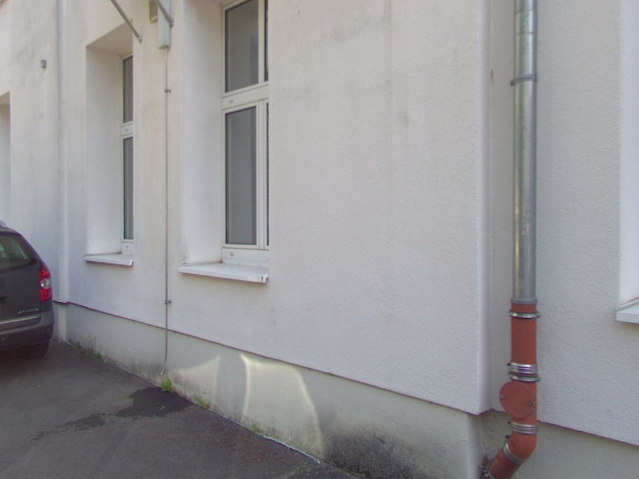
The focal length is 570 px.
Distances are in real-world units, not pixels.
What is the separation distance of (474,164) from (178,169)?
2.69 metres

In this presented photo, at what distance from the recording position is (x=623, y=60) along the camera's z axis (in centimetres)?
240

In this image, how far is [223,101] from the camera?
4850 millimetres

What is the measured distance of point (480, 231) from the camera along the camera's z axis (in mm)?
2752

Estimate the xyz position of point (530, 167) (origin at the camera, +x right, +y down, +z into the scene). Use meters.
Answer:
(1.00, -0.33, 2.74)

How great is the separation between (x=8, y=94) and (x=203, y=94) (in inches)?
201

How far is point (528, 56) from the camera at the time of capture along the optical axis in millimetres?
2727

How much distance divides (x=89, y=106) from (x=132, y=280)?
2102 millimetres

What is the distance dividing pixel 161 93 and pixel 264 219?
1469 millimetres

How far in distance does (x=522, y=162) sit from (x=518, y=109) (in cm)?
25

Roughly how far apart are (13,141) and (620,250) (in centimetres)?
793

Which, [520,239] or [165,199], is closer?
[520,239]

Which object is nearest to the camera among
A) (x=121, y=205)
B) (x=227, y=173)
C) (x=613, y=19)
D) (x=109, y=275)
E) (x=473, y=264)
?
(x=613, y=19)

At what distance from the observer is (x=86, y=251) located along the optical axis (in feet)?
20.1

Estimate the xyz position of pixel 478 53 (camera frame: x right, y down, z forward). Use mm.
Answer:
(753, -862, 2725)

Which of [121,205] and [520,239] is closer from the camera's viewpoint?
[520,239]

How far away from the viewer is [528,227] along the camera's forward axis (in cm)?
258

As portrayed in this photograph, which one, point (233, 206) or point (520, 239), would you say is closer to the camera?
point (520, 239)

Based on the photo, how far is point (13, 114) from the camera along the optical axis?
7924mm

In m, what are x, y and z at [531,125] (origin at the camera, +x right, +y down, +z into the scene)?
(0.99, -0.52, 2.71)

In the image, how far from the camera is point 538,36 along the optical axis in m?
2.58

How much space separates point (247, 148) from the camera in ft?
17.0

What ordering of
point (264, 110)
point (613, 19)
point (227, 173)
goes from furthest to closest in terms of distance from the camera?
point (227, 173)
point (264, 110)
point (613, 19)
